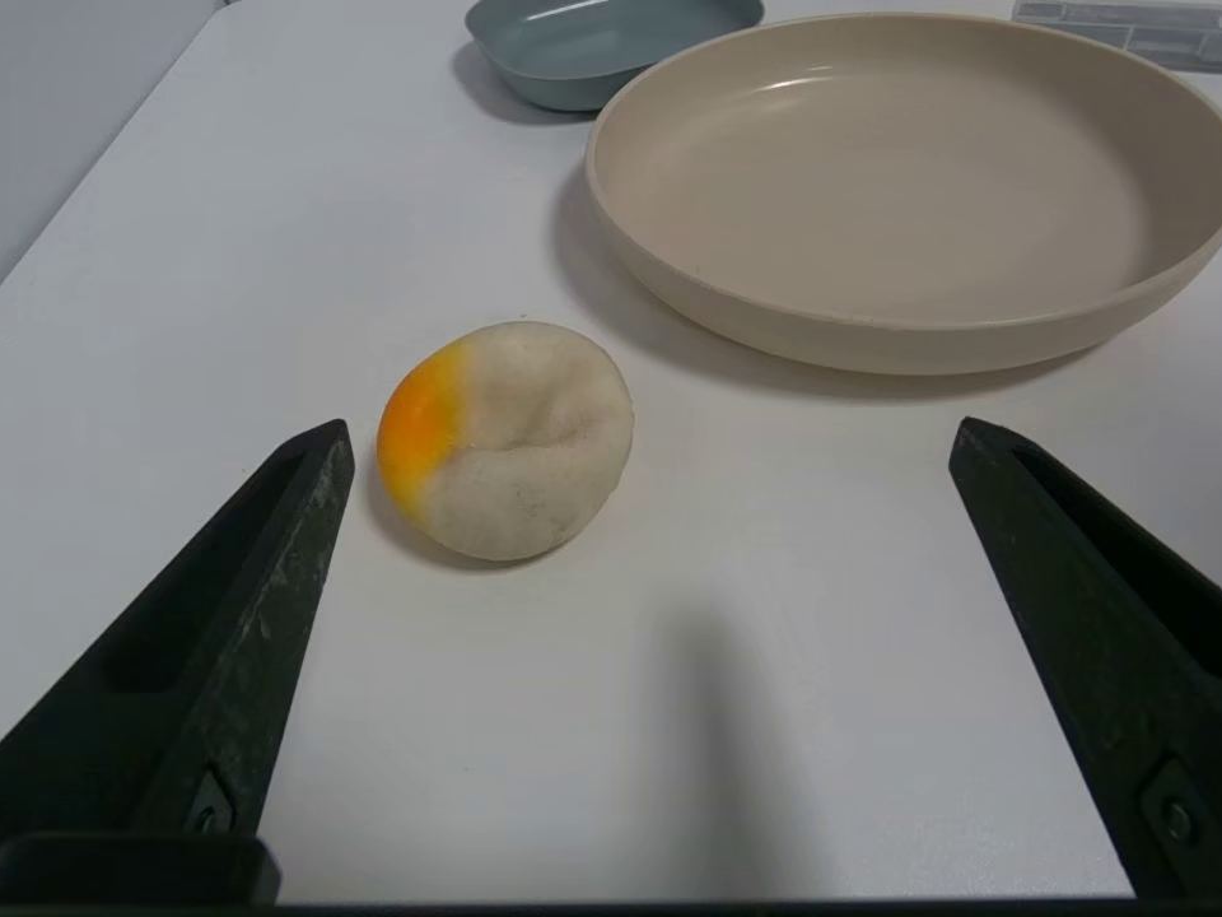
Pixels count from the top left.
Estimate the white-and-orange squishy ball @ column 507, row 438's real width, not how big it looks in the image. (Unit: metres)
~0.06 metres.

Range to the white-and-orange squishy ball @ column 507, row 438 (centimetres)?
~22 centimetres.

